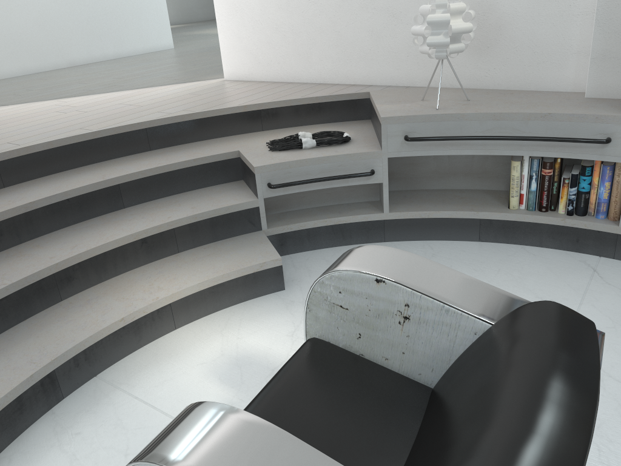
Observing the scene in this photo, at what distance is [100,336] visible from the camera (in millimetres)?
2073

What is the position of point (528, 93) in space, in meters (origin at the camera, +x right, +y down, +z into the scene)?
(1.18, -0.67, 2.91)

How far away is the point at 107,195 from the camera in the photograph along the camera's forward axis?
2695 mm

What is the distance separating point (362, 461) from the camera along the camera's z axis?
1.13 m

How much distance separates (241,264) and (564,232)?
1.60 m

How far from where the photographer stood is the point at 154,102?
358cm

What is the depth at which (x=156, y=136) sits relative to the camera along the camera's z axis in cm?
310

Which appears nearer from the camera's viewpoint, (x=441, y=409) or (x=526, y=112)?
(x=441, y=409)

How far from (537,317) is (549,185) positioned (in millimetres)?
1831

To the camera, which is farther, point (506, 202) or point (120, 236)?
point (506, 202)

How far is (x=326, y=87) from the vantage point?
11.7 feet

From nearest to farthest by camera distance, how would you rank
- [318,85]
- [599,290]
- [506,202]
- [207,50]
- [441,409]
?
1. [441,409]
2. [599,290]
3. [506,202]
4. [318,85]
5. [207,50]

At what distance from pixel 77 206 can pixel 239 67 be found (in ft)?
6.38

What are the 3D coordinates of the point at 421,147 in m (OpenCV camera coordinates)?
(0.56, -0.35, 2.72)

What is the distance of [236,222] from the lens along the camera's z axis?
2.73 m

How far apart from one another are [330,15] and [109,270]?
2.15m

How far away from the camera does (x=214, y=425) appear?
904mm

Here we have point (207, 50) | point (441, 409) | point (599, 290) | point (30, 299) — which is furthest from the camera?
point (207, 50)

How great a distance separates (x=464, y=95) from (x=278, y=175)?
1149 millimetres

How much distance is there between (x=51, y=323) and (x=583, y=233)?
7.98ft

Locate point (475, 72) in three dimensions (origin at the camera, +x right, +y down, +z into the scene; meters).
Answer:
(0.95, -0.83, 3.10)

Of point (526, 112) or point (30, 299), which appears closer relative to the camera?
point (30, 299)

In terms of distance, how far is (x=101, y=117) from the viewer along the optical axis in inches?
128
